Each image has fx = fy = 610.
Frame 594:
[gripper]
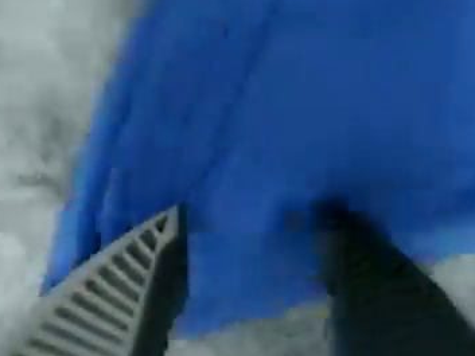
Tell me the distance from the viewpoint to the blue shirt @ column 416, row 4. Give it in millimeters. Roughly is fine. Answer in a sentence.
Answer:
It's 122mm away.
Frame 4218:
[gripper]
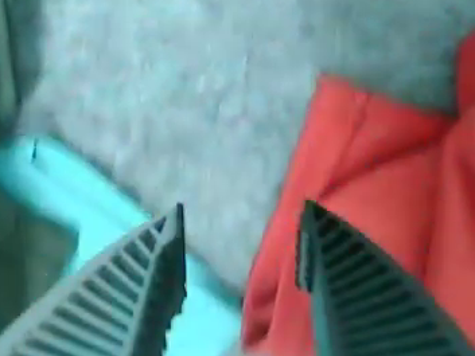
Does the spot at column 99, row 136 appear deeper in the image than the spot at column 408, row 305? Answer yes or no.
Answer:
yes
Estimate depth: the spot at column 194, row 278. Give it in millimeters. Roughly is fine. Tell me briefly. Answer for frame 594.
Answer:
Approximately 143mm.
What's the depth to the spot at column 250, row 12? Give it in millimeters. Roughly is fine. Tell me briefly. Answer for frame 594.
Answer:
Looks like 123mm.
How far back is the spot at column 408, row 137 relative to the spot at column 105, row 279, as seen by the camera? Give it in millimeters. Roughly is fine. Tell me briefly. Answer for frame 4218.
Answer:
Just about 116mm.
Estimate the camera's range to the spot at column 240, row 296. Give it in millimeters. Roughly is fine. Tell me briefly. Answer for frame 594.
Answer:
Approximately 146mm.
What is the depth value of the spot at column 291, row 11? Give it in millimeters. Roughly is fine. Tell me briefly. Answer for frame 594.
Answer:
123mm, roughly.
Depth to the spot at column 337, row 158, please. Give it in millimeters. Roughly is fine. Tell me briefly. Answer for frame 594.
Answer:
137mm from the camera.
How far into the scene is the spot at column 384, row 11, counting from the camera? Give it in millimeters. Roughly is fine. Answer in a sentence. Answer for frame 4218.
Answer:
It's roughly 218mm from the lens.
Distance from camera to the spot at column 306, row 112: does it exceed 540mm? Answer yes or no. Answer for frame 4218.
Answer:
no
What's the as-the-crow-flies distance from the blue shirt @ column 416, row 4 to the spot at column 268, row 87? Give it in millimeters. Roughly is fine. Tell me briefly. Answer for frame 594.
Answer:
Around 35mm, point to point.
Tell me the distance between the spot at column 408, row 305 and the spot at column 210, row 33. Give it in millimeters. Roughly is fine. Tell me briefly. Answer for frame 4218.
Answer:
141mm
